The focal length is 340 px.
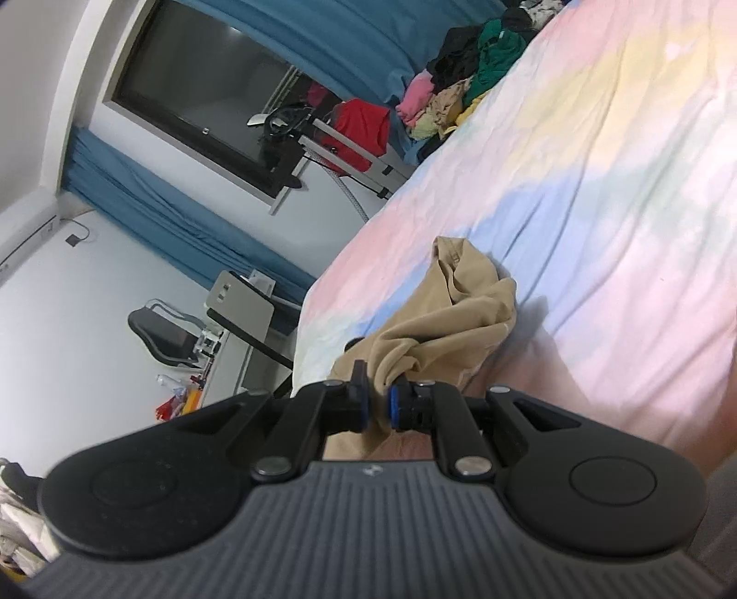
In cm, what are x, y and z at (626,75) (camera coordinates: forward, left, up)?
(32.7, -37.4, 31.3)

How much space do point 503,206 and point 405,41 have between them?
145.8cm

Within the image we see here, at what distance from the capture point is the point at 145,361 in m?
1.553

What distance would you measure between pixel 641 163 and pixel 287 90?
1903 mm

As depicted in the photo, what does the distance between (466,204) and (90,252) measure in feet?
7.588

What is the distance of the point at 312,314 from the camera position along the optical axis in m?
0.878

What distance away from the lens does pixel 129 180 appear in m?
1.749

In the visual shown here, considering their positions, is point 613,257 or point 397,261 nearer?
point 613,257

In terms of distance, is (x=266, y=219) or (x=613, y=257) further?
(x=266, y=219)

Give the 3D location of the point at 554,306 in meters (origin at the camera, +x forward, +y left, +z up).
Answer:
(0.316, -0.185, -0.020)

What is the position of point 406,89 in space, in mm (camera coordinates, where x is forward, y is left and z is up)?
(1471, -155, 969)

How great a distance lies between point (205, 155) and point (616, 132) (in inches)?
85.09

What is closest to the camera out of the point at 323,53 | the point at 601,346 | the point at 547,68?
the point at 601,346

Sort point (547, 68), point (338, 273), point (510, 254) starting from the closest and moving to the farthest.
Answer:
1. point (510, 254)
2. point (547, 68)
3. point (338, 273)

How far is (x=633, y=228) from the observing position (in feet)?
0.871

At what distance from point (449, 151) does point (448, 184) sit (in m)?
0.120

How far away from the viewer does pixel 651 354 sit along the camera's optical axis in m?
0.195

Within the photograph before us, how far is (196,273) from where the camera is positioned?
2150 mm

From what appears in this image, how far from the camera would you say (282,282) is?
7.268ft

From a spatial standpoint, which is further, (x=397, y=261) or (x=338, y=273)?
(x=338, y=273)

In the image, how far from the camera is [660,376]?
0.590ft

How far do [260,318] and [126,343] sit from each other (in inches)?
32.61

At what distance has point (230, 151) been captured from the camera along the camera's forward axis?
190.5 cm
